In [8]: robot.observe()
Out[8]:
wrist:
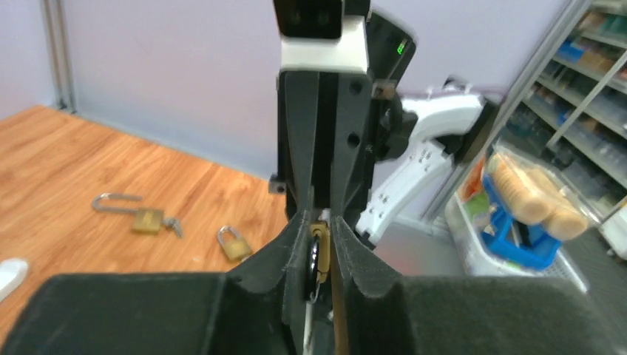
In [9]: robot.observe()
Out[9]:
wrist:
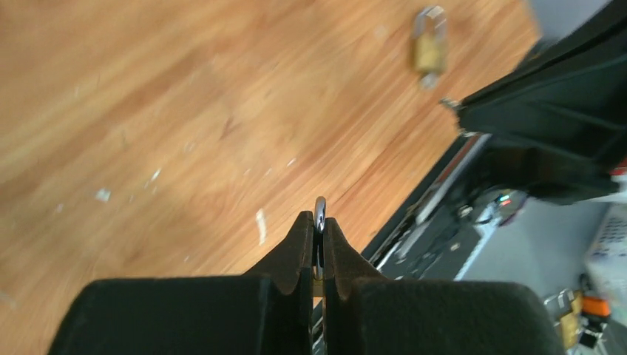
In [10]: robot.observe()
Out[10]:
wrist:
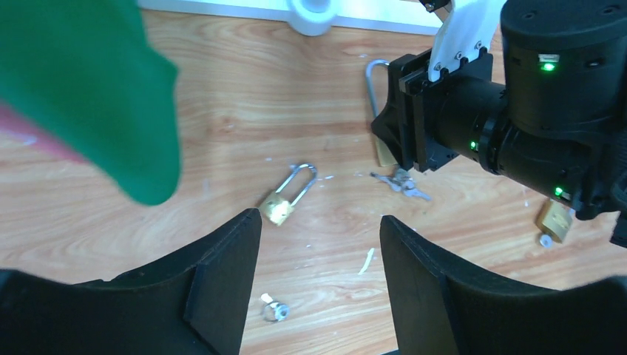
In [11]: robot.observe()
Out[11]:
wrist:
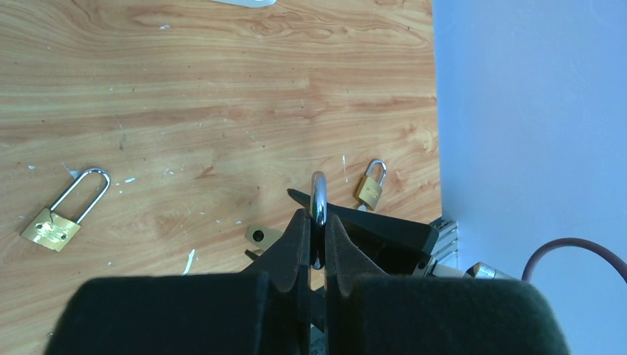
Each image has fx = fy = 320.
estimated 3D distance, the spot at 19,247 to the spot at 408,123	0.558m.
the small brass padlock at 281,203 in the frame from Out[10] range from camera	0.329m.
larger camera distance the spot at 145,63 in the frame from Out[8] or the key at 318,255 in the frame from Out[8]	The spot at 145,63 in the frame from Out[8].
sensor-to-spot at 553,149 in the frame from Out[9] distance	0.187m.
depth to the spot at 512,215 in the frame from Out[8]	0.740m.
